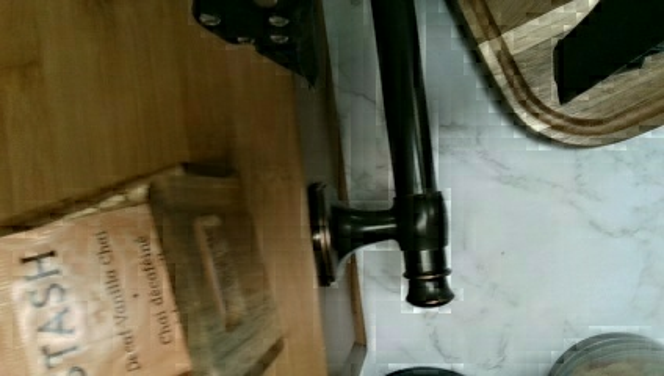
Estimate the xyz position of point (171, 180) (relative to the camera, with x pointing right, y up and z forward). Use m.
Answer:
(-0.053, 0.001, 0.152)

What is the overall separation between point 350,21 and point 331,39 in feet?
0.058

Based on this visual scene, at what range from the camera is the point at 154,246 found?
0.177 meters

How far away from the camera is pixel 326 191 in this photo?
0.239m

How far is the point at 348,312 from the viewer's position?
28.9 centimetres

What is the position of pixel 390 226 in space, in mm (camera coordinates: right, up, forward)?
(26, -22, 241)

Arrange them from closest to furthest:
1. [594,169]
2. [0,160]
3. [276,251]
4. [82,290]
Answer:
[82,290] → [276,251] → [0,160] → [594,169]

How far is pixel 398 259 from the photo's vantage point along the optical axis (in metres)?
0.324

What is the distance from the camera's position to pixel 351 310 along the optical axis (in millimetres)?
304

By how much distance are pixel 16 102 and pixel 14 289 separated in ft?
0.349

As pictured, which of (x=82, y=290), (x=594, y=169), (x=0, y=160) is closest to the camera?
(x=82, y=290)

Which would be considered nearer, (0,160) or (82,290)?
(82,290)

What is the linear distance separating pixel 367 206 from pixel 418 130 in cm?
10.1

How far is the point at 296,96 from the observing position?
0.210m

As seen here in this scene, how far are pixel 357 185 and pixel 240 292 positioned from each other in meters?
0.165

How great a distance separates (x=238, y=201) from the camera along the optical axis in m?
0.198

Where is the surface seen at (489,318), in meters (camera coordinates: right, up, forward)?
(0.097, -0.088, 0.315)

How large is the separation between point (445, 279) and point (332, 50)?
0.176 m

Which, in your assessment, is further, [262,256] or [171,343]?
[262,256]

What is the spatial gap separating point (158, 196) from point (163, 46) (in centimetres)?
9.5

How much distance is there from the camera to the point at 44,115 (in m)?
0.224

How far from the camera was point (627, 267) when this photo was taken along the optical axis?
0.989 ft

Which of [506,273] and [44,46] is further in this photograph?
[506,273]
